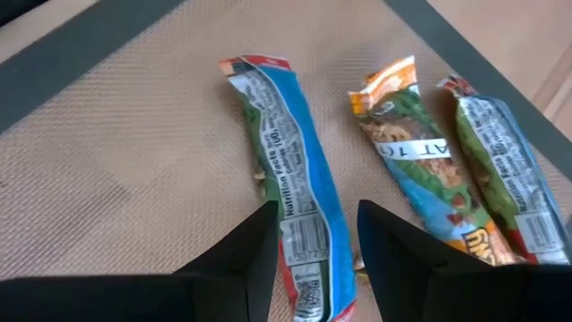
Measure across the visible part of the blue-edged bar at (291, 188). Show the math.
Physical span: about 3.2 cm
Edge pixels: (265, 196), (332, 177)
Apparent span = sqrt((332 - 265)^2 + (196 - 177)^2) = 70 px
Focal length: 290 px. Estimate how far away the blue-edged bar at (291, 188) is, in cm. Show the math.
Depth = focal length * physical span / apparent span = 290 * 3.2 / 70 = 13.3 cm
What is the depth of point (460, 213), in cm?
13.6
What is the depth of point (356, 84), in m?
0.17
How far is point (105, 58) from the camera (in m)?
0.14
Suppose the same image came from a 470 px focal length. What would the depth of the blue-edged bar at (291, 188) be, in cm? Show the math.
Depth = focal length * physical span / apparent span = 470 * 3.2 / 70 = 21.5 cm
